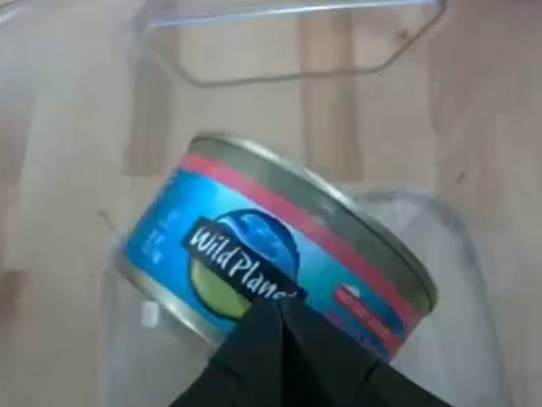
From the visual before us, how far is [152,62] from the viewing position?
232mm

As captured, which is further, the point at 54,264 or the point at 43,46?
the point at 43,46

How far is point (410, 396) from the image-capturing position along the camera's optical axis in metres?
0.065

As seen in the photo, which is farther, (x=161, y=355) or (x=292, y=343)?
(x=161, y=355)

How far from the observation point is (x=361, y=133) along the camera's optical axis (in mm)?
224

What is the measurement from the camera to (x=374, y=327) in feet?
0.384

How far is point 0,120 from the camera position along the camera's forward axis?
21.7 centimetres

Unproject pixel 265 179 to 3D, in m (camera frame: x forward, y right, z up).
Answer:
(0.119, -0.002, 0.005)

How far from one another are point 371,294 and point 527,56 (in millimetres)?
179

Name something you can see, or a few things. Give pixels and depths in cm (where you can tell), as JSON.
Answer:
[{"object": "blue-labelled tuna can", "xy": [260, 246], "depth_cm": 11.5}, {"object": "clear plastic container", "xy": [40, 33]}]

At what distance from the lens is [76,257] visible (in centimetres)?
19.6

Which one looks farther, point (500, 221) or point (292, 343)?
point (500, 221)

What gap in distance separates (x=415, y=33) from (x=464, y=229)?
9.6 centimetres

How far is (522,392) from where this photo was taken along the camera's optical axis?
0.187 m

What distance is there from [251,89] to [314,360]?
0.561ft

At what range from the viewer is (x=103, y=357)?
0.183 metres

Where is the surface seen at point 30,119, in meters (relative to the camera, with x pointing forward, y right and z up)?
(0.218, -0.106, 0.037)
